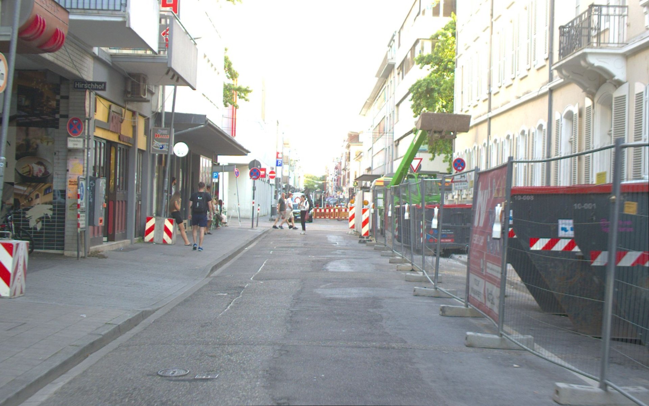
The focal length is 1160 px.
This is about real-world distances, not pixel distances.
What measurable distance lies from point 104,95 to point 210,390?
16295 millimetres

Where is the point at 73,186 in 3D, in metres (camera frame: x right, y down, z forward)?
(-5.38, -0.27, 25.05)

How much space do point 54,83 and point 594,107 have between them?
13332 mm

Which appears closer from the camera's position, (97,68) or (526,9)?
(97,68)

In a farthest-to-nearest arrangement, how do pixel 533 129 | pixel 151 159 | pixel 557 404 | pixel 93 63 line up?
1. pixel 533 129
2. pixel 151 159
3. pixel 93 63
4. pixel 557 404

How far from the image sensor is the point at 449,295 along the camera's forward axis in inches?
751

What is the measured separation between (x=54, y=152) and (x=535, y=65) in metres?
18.9

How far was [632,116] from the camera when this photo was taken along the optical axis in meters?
25.3

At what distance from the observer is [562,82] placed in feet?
108

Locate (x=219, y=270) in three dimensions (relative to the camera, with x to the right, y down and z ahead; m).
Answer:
(-2.24, 1.55, 25.17)

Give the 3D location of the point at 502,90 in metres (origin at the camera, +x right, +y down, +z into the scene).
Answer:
(6.93, -4.15, 44.52)

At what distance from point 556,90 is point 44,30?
19352 mm

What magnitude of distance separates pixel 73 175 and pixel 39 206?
39.3 inches

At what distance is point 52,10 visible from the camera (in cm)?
1822

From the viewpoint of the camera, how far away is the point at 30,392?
8.90 metres

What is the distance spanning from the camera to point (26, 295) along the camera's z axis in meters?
15.6

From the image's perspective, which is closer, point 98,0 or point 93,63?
point 98,0

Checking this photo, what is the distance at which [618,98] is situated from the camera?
88.2ft

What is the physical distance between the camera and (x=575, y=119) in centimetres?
3153

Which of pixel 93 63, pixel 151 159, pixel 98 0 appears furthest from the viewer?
pixel 151 159

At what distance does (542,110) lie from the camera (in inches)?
1440

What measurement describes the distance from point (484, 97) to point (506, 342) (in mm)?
38542

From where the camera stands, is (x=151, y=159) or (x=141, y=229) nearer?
(x=141, y=229)
